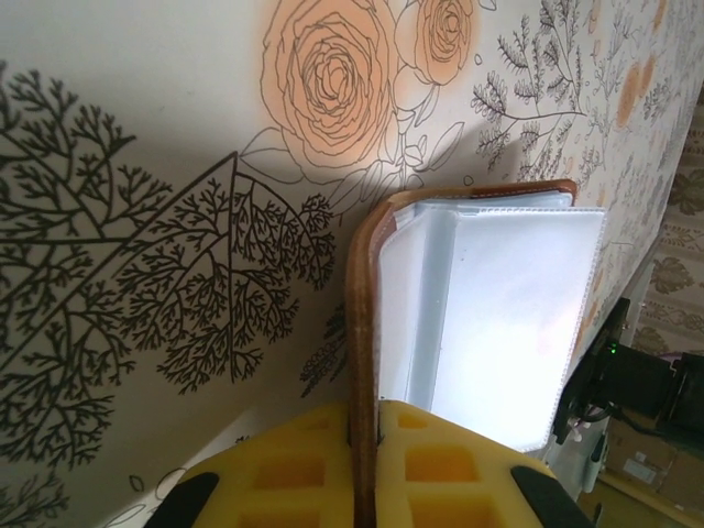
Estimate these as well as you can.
[request] nearer the camera? the spot at pixel (550, 239) or the spot at pixel (655, 213)
[reply] The spot at pixel (550, 239) is in front.
[request] The spot at pixel (238, 473) or the spot at pixel (669, 96), farther from camera?
[reply] The spot at pixel (669, 96), by depth.
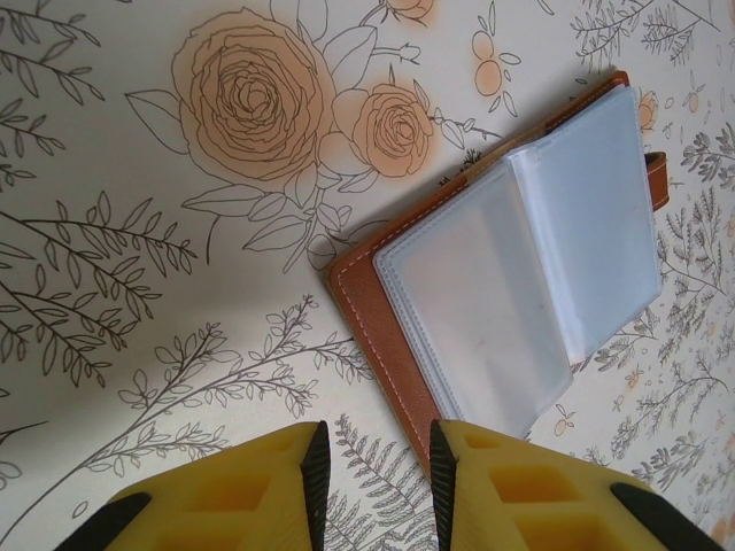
[request] nearer the camera? the spot at pixel (327, 133) or the spot at pixel (511, 102)
[reply] The spot at pixel (327, 133) is in front.
[request] The spot at pixel (238, 25) or the spot at pixel (417, 328), farther from camera?
[reply] The spot at pixel (417, 328), by depth.
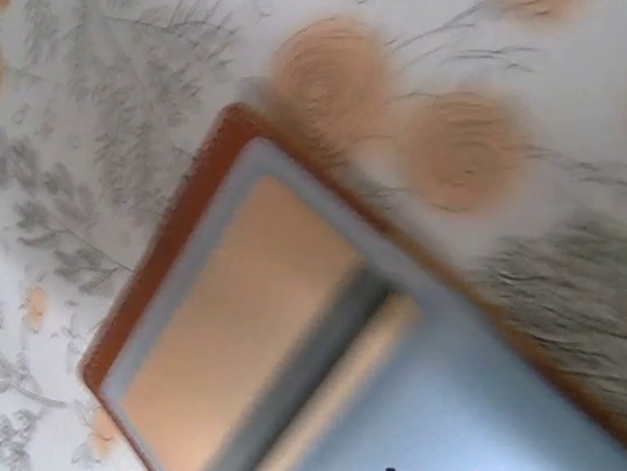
[request] nearer the camera? the spot at pixel (214, 410) or the spot at pixel (571, 204)
[reply] The spot at pixel (571, 204) is in front.
[request] The spot at pixel (510, 81) or the spot at pixel (37, 286), farther from camera?
[reply] The spot at pixel (37, 286), by depth.
